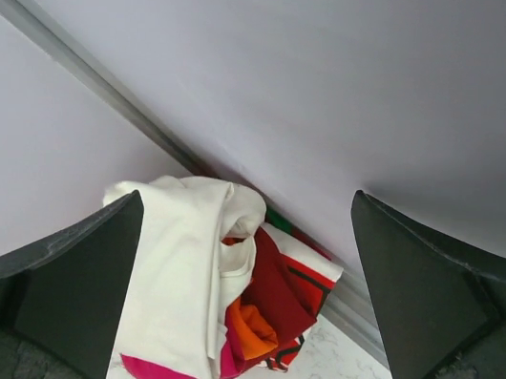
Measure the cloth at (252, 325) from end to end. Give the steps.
Real size: about 5.6 cm
Edges: (245, 304), (263, 355)
Size in pixels = sqrt((263 - 245)^2 + (355 - 304)^2) = 54 px
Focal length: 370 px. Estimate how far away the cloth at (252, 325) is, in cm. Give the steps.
Depth = focal length * real size / size in pixels = 370 * 5.6 / 54 = 38.4 cm
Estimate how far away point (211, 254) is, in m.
0.36
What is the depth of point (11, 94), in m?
0.40
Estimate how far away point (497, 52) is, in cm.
7.0
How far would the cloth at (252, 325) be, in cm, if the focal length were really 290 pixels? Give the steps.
Depth = focal length * real size / size in pixels = 290 * 5.6 / 54 = 30.1 cm
